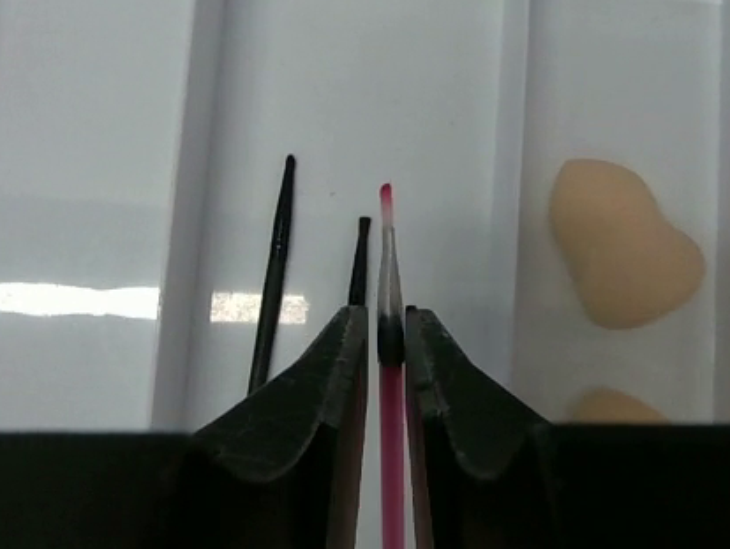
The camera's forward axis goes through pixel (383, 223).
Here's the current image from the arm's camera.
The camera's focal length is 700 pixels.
Q: What is the position of the peach sponge expressed in the camera frame? Axes: x right, y down, z forward. Answer in centimeters.
A: (7.4, 0.6, 21.2)
